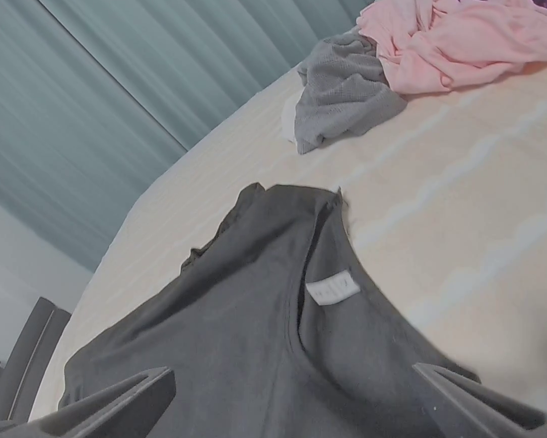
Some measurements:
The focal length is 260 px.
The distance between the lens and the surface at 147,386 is 7.1cm.
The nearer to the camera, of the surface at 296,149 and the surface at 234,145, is the surface at 296,149.
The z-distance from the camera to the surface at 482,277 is 11.5cm.
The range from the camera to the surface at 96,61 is 120.3cm.
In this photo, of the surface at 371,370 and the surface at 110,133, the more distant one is the surface at 110,133.
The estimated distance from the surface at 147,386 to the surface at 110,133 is 180.9cm.
